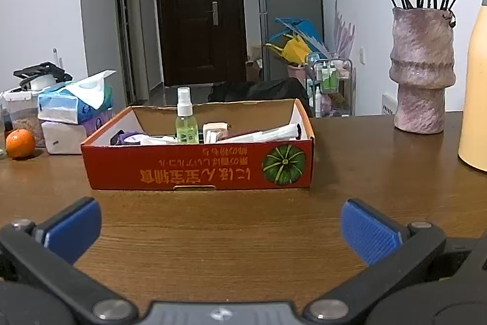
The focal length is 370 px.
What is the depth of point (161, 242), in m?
0.392
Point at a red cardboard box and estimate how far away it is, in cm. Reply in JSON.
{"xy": [272, 164], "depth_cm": 48.4}
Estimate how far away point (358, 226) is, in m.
0.115
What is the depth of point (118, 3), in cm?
377.8
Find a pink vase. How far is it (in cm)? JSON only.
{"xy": [420, 70], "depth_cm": 60.7}
